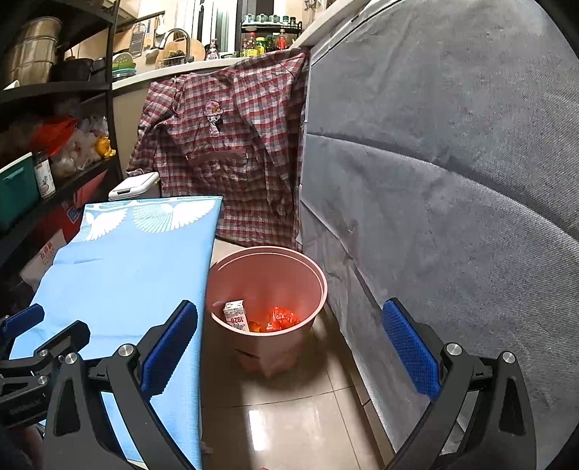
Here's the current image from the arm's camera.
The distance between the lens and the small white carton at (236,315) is 49.3 cm.
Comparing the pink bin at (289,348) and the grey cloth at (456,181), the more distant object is the pink bin.
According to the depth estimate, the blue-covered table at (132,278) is 36.2 cm from the camera.
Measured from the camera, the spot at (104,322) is 26.5 cm away.
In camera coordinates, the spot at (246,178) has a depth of 83.1 cm.
